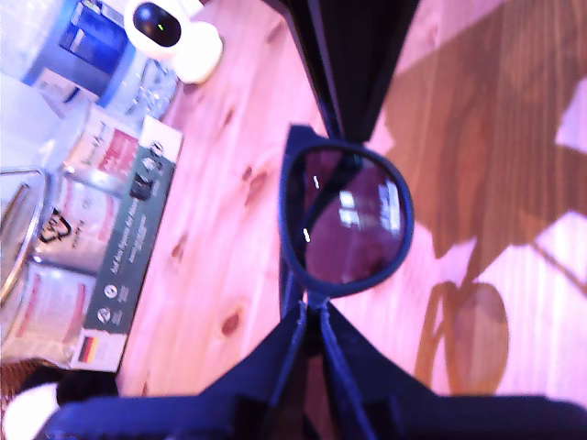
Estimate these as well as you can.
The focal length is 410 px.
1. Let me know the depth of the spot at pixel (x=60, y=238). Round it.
Roughly 45 cm from the viewpoint.
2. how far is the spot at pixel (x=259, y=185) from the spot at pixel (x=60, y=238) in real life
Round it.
They're about 23 cm apart.
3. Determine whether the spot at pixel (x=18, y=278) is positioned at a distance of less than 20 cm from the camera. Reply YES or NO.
NO
